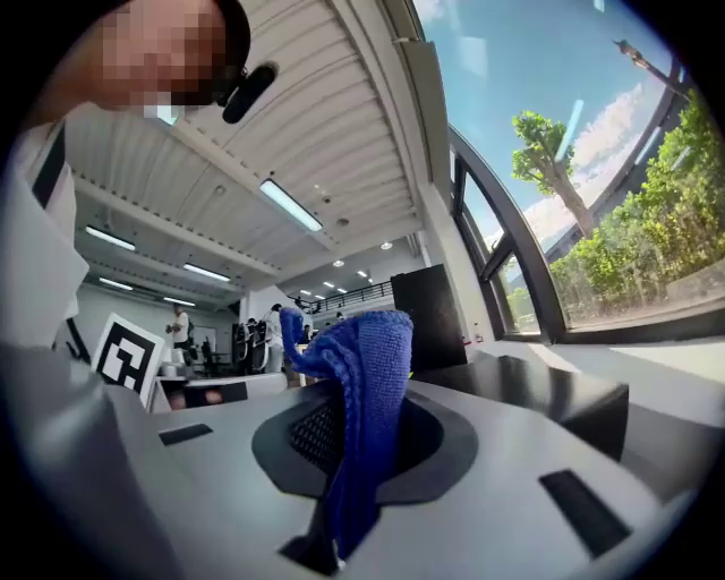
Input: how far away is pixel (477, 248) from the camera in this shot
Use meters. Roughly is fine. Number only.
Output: 1.64
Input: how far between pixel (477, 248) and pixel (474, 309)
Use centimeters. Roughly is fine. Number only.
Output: 66
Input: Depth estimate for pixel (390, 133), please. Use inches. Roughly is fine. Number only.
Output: 67
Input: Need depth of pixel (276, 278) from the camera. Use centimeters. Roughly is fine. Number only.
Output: 457
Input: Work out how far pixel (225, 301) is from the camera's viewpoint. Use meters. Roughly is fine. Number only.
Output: 4.93
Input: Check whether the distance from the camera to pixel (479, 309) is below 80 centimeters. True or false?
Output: false
